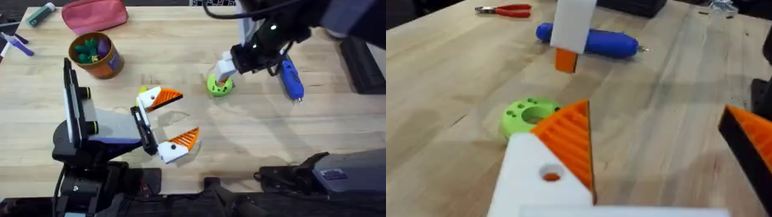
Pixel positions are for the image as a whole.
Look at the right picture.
Estimate how far the spot at pixel (x=625, y=204) lies from the spot at pixel (x=519, y=73) in the physical scene. Report lengths in inches. A rough figure will do.

12in

The spot at pixel (x=422, y=163) is it farther from camera than the spot at pixel (x=519, y=73)?

nope

So which is further, the spot at pixel (x=551, y=198) or the spot at pixel (x=626, y=128)?

the spot at pixel (x=626, y=128)

Is the spot at pixel (x=767, y=109) nearer the camera than the spot at pixel (x=652, y=33), or is it the reverse?

the spot at pixel (x=767, y=109)

